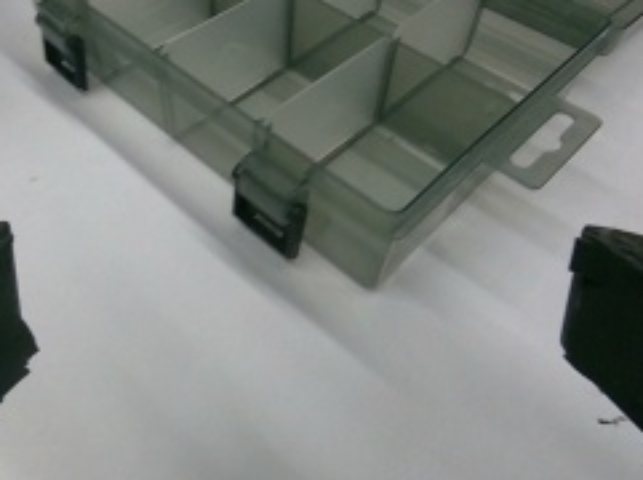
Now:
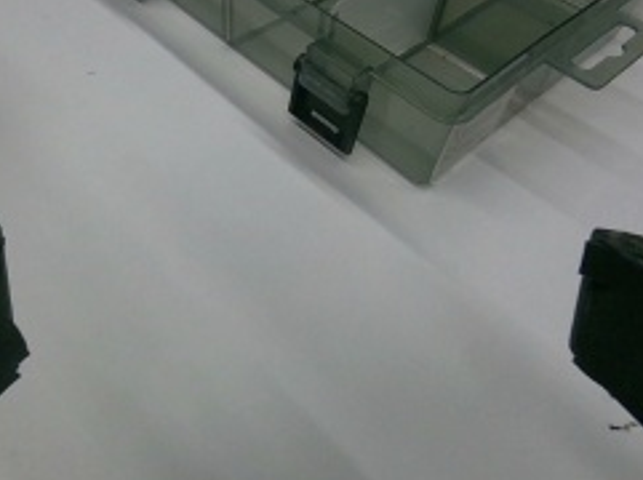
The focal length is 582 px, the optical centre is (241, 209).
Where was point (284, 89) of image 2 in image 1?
[228, 187]
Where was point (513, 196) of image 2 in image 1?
[463, 292]
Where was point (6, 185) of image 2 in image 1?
out of view
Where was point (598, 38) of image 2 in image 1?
[536, 130]
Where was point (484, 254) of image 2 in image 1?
[434, 362]
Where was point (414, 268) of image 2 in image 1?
[364, 382]
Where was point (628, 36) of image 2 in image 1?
[565, 125]
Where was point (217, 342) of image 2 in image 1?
out of view
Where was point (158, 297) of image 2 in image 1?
[101, 434]
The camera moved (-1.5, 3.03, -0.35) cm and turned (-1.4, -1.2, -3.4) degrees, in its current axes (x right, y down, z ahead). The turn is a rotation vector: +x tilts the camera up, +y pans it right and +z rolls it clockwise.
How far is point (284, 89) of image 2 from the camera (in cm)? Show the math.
Match in image 1: (228, 187)
Lens distortion: small
Without the rotation = (228, 187) rotated by (1.4, 1.2, 3.4) degrees = (242, 172)
Disparity in y = 172 − 89 = 83 px
Pixels from centre = 172 − 209 = -37 px
Depth = (focal length × move down − pixels from centre × move ahead) / disparity = (582 × 3.03 − (-37) × (-0.35)) / 83 = (1763.46 − 12.95) / 83 = 1750.51 / 83 = 21.1 cm
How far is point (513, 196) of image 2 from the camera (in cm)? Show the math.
Match in image 1: (463, 292)
Lens distortion: small
Without the rotation = (463, 292) rotated by (1.4, 1.2, 3.4) degrees = (471, 292)
Disparity in y = 292 − 196 = 96 px
Pixels from centre = 292 − 209 = 83 px
Depth = (focal length × move down − pixels from centre × move ahead) / disparity = (582 × 3.03 − 83 × (-0.35)) / 96 = (1763.46 − (-29.05)) / 96 = 1792.51 / 96 = 18.7 cm
